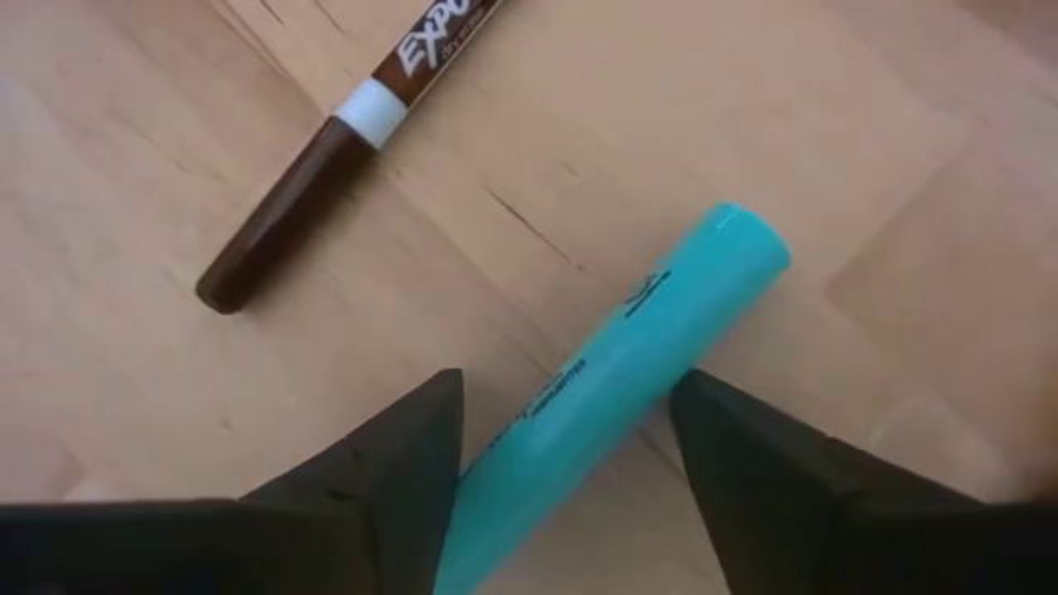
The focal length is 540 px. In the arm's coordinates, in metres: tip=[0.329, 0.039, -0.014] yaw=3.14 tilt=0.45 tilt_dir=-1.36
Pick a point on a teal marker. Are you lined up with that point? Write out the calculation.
Teal marker: pixel (612, 397)
Spot straight below the gripper: (576, 391)
Error right in the image ≈ 0.006 m
Error up in the image ≈ 0.000 m
Image right, in the arm's axes = (cos(yaw), sin(yaw)) = (cos(3.14), sin(3.14)) = (-1.000, 0.002)
Image up, in the arm's axes = (-sin(yaw), cos(yaw)) = (-0.002, -1.000)
Move = error right · image right + error up · image up = 0.006 · (-1.000, 0.002) + 0.000 · (-0.002, -1.000) = (-0.006, 0.000) m
New position = tip + move = (0.329, 0.039) + (-0.006, 0.000) = (0.323, 0.039) m
Length of the move = √((-0.006)² + 0.000²) = 0.006 m
Lined up (within 0.02 m)? 0.006 < 0.02, so yes
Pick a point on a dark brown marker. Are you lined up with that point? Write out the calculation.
Dark brown marker: pixel (346, 141)
Spot straight below the gripper: (576, 391)
Error right in the image ≈ -0.047 m
Error up in the image ≈ 0.050 m
Image right, in the arm's axes = (cos(yaw), sin(yaw)) = (cos(3.14), sin(3.14)) = (-1.000, 0.002)
Image up, in the arm's axes = (-sin(yaw), cos(yaw)) = (-0.002, -1.000)
Move = error right · image right + error up · image up = -0.047 · (-1.000, 0.002) + 0.050 · (-0.002, -1.000) = (0.047, -0.050) m
New position = tip + move = (0.329, 0.039) + (0.047, -0.050) = (0.376, -0.011) m
Length of the move = √(0.047² + (-0.050)²) = 0.069 m
Lined up (within 0.02 m)? 0.069 ≥ 0.02, so no
